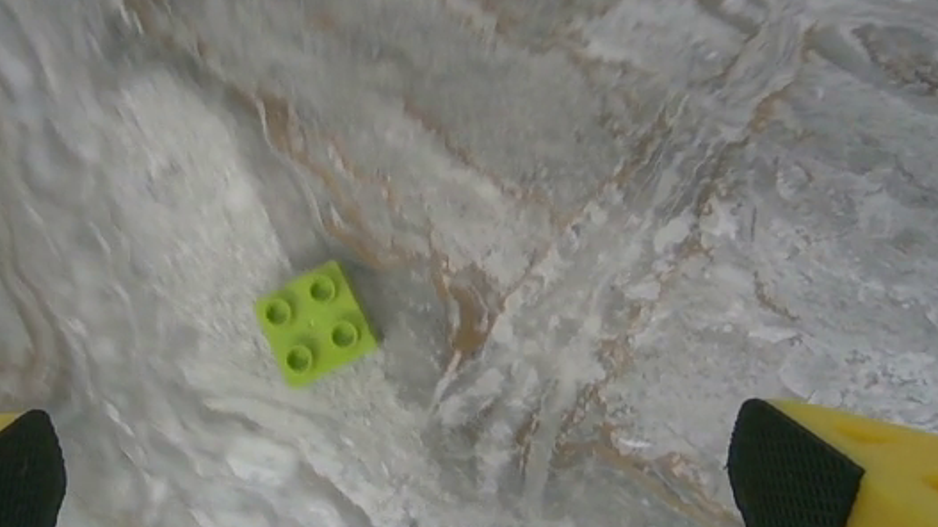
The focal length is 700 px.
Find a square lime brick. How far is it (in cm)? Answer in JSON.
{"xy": [315, 326], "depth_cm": 22.4}
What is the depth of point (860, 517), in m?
0.070
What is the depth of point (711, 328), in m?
0.231
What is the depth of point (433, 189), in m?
0.250
